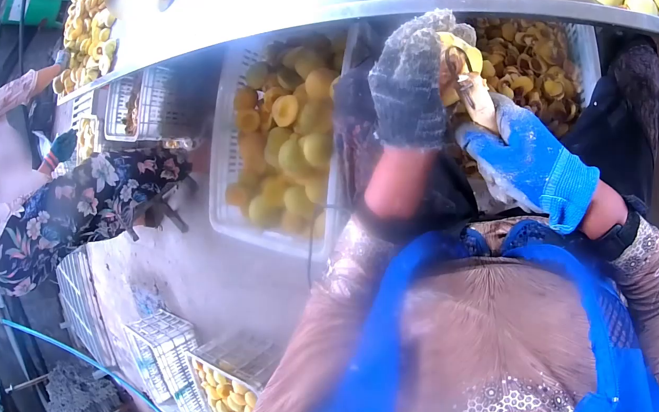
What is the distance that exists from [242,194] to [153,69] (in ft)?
2.08

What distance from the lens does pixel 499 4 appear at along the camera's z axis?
0.944 ft

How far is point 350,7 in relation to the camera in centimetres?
37.8

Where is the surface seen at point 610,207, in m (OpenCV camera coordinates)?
(0.215, 0.007, 0.181)

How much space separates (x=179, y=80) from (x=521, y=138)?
1.18 meters

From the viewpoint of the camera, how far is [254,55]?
2.578 feet

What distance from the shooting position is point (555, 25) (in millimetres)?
464

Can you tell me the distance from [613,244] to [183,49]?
2.661 ft

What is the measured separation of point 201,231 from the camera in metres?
1.31

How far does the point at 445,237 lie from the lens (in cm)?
30.1

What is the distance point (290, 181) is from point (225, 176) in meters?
0.21

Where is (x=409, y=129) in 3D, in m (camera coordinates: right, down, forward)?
(0.061, -0.058, 0.238)

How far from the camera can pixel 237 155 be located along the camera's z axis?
32.18 inches

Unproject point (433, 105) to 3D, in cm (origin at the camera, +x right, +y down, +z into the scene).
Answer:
(7.6, -7.5, 22.6)

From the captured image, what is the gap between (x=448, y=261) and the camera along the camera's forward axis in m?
0.31

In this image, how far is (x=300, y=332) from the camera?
30.5cm
